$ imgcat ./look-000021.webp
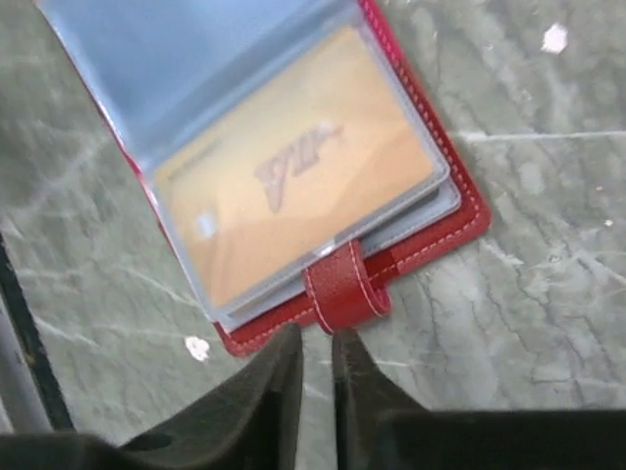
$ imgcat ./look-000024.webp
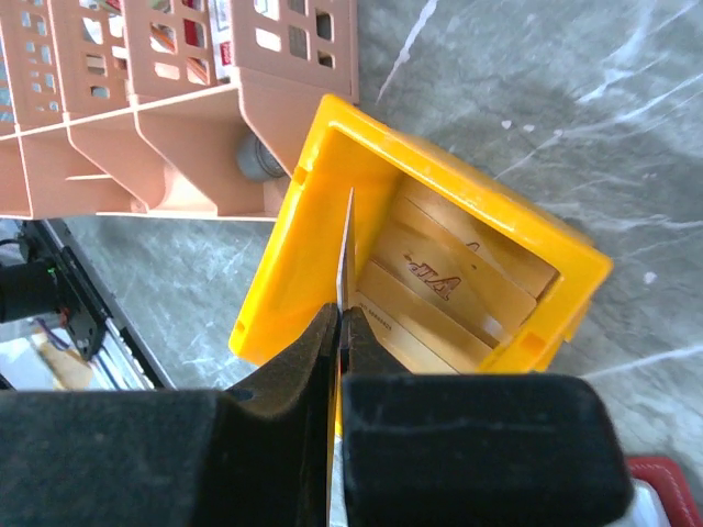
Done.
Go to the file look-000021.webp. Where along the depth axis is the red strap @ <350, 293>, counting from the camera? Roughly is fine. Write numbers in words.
Seventeen centimetres
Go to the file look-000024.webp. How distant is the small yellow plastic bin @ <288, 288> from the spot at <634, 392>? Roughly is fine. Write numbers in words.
Seventeen centimetres
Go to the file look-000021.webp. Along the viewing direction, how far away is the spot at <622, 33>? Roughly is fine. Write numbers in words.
Fifteen centimetres
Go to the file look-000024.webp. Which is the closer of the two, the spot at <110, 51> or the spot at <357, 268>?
The spot at <357, 268>
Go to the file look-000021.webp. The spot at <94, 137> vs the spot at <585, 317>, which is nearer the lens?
The spot at <585, 317>
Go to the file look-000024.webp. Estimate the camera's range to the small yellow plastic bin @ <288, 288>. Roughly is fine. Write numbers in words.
Twenty-two centimetres
